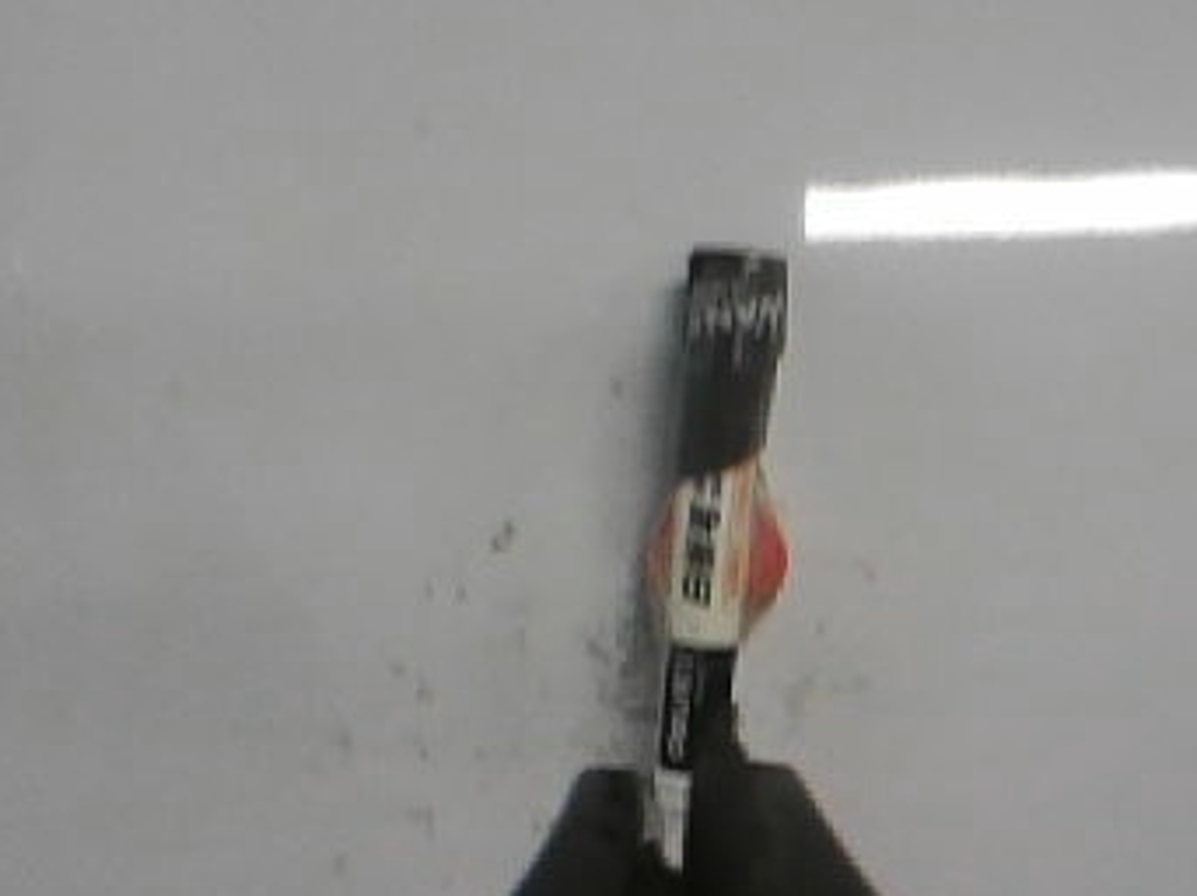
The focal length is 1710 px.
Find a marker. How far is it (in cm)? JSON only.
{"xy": [719, 544], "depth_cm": 34.0}
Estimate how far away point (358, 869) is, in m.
0.378
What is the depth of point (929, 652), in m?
0.372
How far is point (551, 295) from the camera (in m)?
0.362
